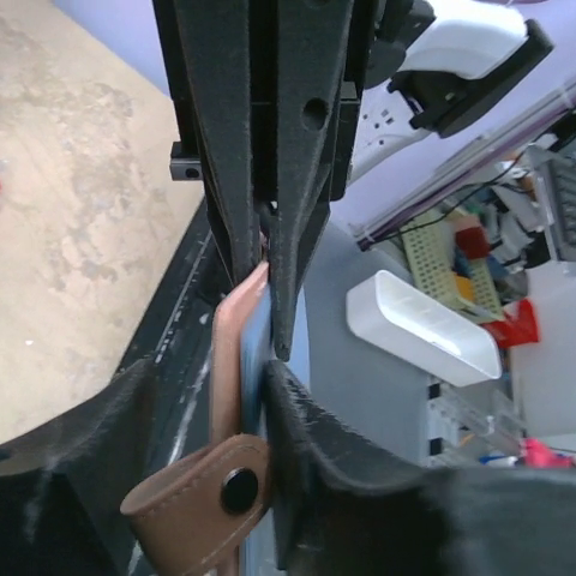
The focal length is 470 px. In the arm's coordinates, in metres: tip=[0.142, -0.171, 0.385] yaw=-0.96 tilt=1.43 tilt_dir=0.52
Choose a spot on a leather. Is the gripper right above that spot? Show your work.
Leather: at (186, 533)
Where the gripper would land: (210, 370)
Gap right in the image ≈ -0.017 m
Gap up in the image ≈ -0.048 m
Image right, in the arm's axes = (cos(yaw), sin(yaw)) = (cos(-0.96), sin(-0.96)) = (0.574, -0.819)
Image up, in the arm's axes = (-sin(yaw), cos(yaw)) = (0.819, 0.574)
Move = gap right × image right + gap up × image up = -0.017 × (0.574, -0.819) + (-0.048) × (0.819, 0.574) = (-0.049, -0.014) m
Target = tip + move = (0.142, -0.171) + (-0.049, -0.014) = (0.093, -0.185) m
Length of the move = √((-0.049)² + (-0.014)²) = 0.051 m
Lined up (within 0.02 m)? 0.051 ≥ 0.02, so no
